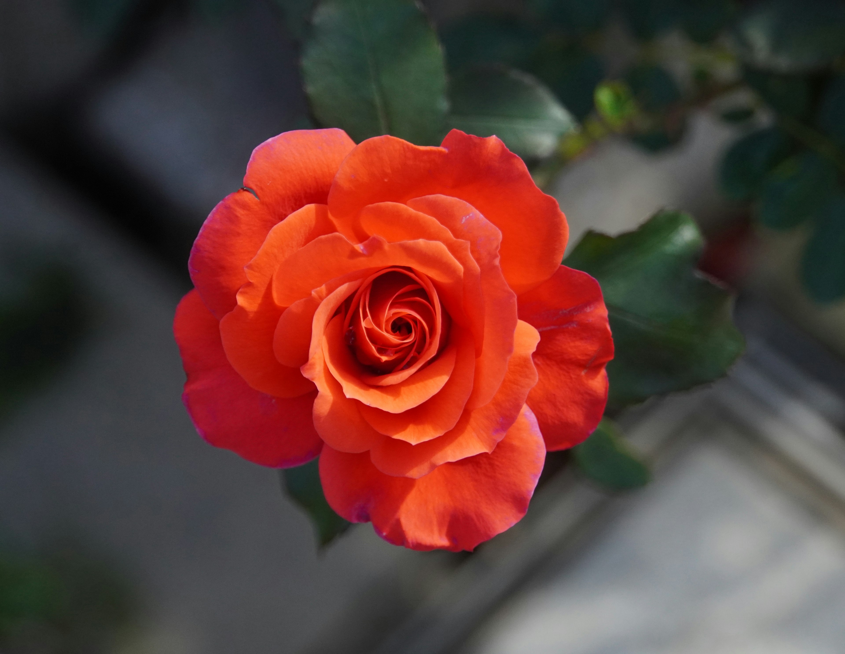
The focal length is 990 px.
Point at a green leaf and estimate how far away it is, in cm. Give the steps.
Position in the image: (660, 309)
Edges: (636, 231), (684, 388)
Apparent size = sqrt((684 - 636)**2 + (388 - 231)**2) = 164 px
True size ~ 3.8 cm
Distance = focal length * true size / apparent size = 990 * 3.8 / 164 = 22.9 cm
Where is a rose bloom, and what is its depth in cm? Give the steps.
Position in the image: (394, 329)
Edges: (215, 211), (573, 444)
Apparent size = sqrt((573 - 215)**2 + (444 - 211)**2) = 427 px
True size ~ 7.6 cm
Distance = focal length * true size / apparent size = 990 * 7.6 / 427 = 17.6 cm
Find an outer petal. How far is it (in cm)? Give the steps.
Position in the image: (467, 183)
Edges: (349, 155), (567, 233)
Apparent size = sqrt((567 - 349)**2 + (233 - 155)**2) = 232 px
True size ~ 4.1 cm
Distance = focal length * true size / apparent size = 990 * 4.1 / 232 = 17.5 cm
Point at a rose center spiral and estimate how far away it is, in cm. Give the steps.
Position in the image: (395, 321)
Edges: (379, 373), (412, 270)
Apparent size = sqrt((412 - 379)**2 + (373 - 270)**2) = 108 px
True size ~ 1.9 cm
Distance = focal length * true size / apparent size = 990 * 1.9 / 108 = 17.4 cm
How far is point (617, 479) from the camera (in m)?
0.276
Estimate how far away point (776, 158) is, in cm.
30.7
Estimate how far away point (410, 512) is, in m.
0.178
